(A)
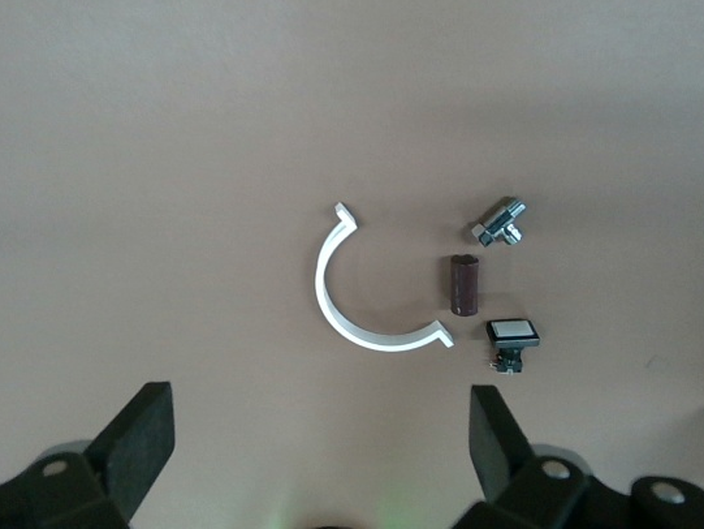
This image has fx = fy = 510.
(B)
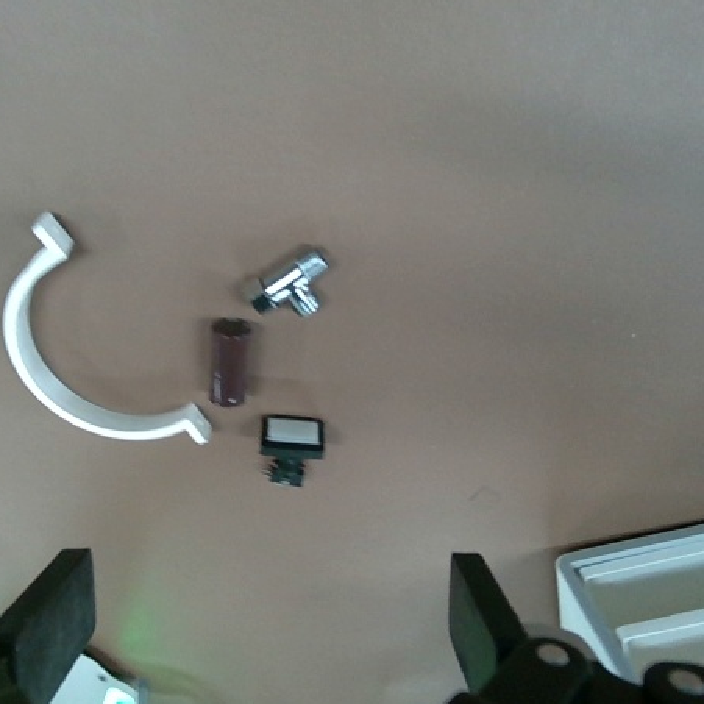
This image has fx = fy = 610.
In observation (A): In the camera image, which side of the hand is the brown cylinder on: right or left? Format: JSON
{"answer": "right"}

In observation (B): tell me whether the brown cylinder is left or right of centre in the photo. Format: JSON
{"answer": "left"}

